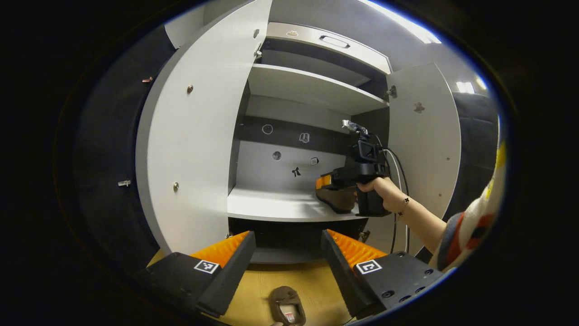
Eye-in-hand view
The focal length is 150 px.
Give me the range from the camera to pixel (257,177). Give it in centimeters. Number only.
60.5
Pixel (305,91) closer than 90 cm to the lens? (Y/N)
Y
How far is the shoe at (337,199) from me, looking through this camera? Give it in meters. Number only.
0.421
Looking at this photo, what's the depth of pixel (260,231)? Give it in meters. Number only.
0.533
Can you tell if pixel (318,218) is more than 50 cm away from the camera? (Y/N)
N
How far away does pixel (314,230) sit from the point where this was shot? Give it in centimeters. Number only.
59.3
